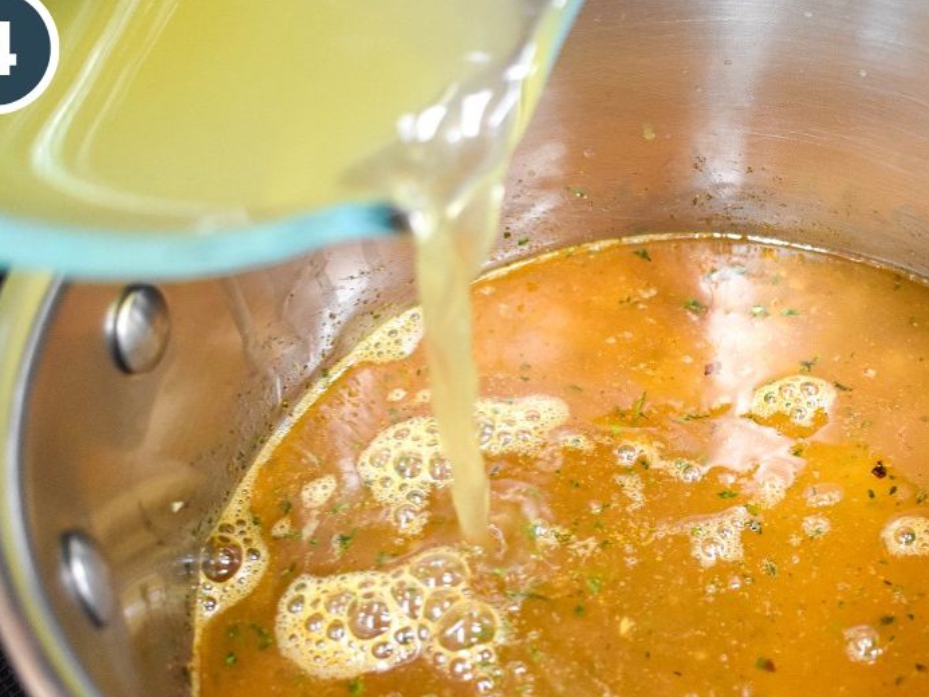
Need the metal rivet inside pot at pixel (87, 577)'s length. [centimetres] 1.3
